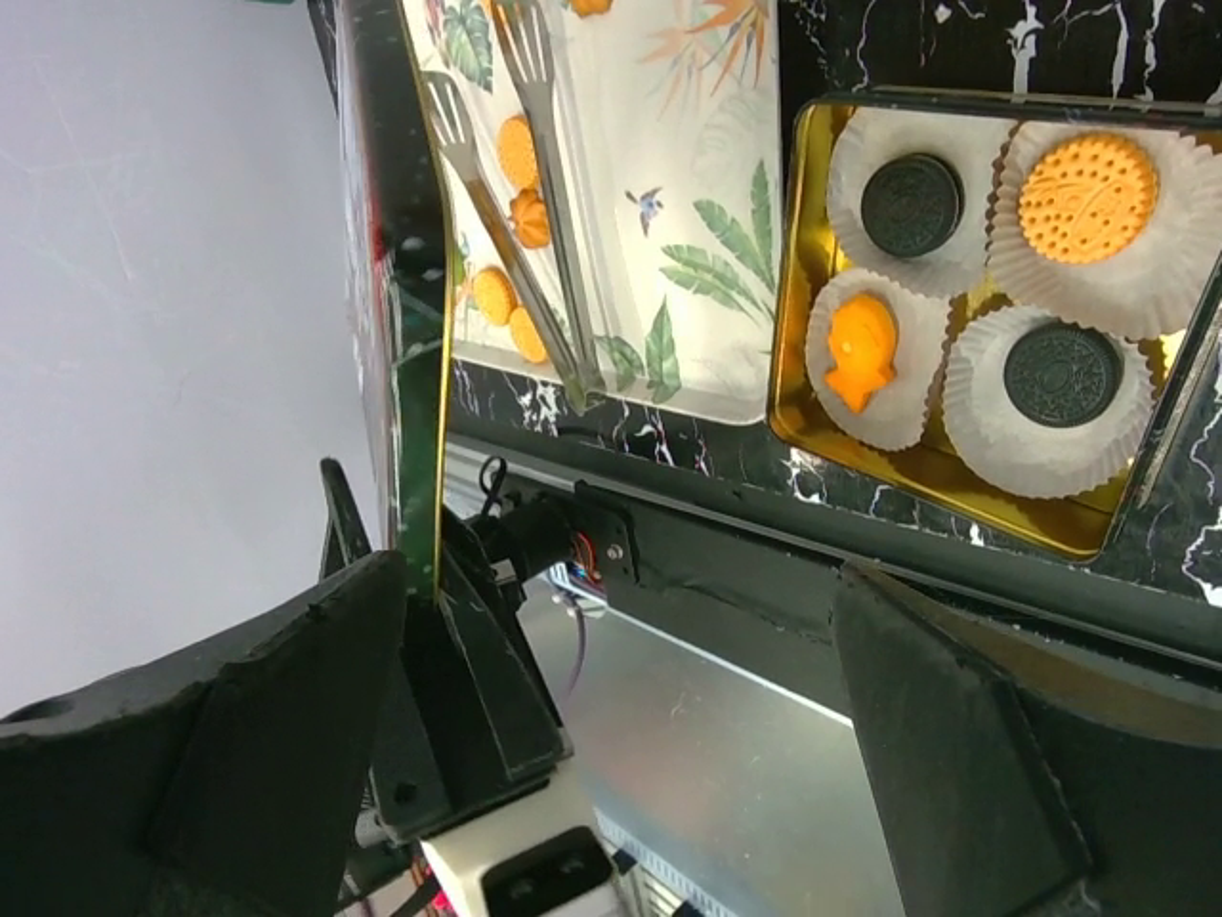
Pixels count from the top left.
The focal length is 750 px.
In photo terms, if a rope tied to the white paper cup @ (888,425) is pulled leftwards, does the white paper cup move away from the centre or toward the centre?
toward the centre
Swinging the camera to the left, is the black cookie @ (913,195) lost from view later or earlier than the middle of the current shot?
earlier
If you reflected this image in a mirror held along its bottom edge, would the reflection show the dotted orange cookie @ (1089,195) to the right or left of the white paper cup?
right
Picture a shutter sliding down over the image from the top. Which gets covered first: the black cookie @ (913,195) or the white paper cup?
the black cookie
